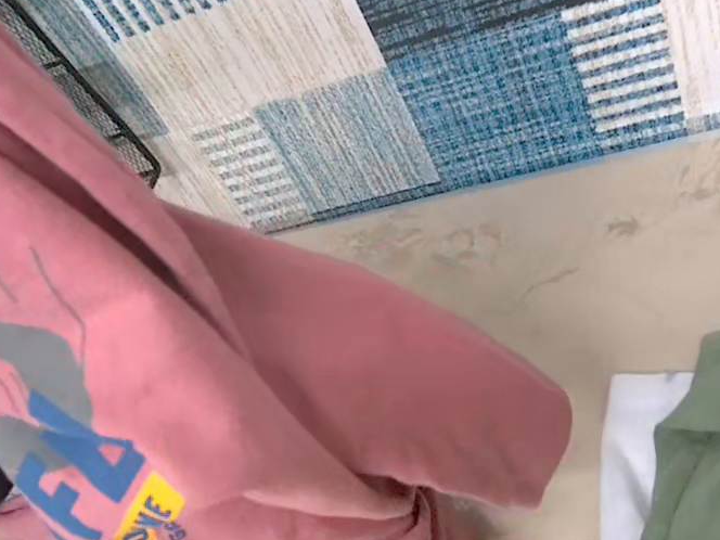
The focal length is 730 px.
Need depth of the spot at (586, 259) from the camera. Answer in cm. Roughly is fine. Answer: 48
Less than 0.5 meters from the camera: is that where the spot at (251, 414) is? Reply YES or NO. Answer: YES.
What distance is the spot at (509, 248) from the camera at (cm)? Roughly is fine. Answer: 53
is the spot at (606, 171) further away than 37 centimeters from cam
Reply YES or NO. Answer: YES.
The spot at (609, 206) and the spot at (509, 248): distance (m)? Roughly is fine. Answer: 0.08
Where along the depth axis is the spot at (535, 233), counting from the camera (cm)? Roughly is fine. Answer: 52
